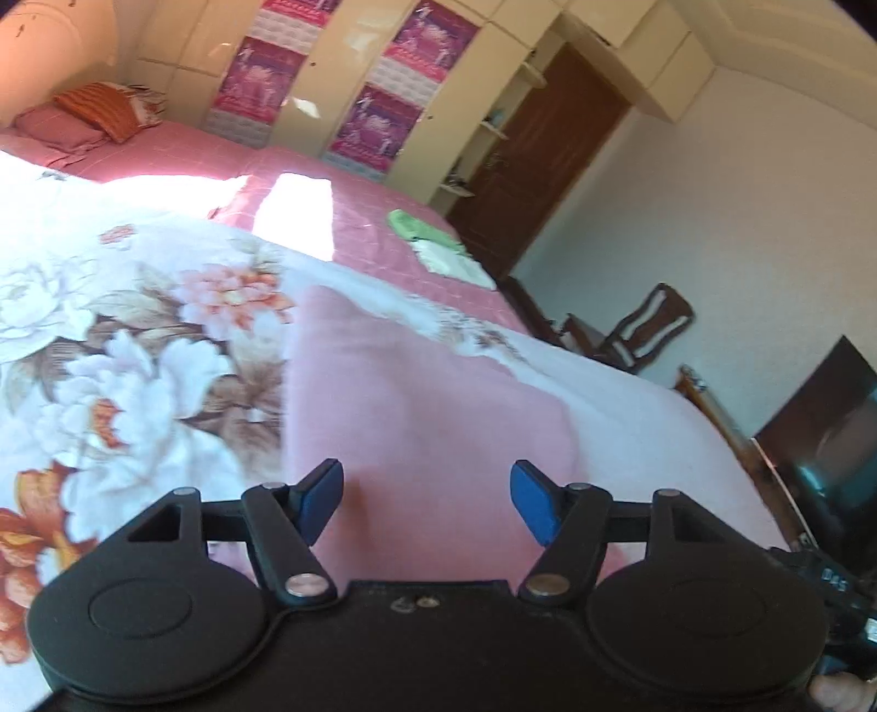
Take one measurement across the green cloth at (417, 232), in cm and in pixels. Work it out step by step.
True size ≈ 31.6 cm
Opposite edges: (388, 217), (465, 256)
Size in the image = sqrt((465 - 388)^2 + (256 - 217)^2) = 86 px
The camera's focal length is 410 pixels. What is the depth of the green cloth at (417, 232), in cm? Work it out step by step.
Depth = focal length * true size / size in the image = 410 * 31.6 / 86 = 150.7 cm
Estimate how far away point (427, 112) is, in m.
2.03
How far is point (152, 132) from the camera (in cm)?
111.3
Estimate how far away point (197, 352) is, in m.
0.19
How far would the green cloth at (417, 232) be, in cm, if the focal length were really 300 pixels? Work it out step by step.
Depth = focal length * true size / size in the image = 300 * 31.6 / 86 = 110.2 cm
